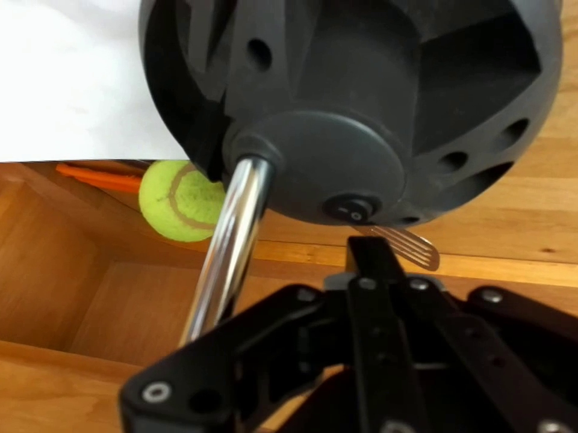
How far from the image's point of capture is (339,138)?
134mm

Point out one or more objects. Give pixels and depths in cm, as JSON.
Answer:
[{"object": "button", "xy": [351, 210], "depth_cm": 15.4}]

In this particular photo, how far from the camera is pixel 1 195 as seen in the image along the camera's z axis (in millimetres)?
371

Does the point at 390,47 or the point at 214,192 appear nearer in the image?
the point at 390,47

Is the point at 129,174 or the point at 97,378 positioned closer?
the point at 97,378

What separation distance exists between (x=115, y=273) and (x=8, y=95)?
24.5 cm

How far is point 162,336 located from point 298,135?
0.351m

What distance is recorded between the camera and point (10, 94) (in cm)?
26.7

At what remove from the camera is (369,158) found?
13.7 cm

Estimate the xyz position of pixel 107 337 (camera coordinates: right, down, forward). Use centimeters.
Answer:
(-18.2, 12.1, 44.0)

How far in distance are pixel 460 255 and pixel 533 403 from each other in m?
0.291

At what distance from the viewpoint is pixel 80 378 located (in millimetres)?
233

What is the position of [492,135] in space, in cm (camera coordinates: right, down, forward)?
(6.4, -2.6, 13.9)

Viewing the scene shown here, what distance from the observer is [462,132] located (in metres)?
0.137

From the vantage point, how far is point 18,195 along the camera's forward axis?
14.61 inches

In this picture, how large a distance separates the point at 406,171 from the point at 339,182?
0.071ft

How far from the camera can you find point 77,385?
0.759 feet

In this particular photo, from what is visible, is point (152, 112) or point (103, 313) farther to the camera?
point (103, 313)
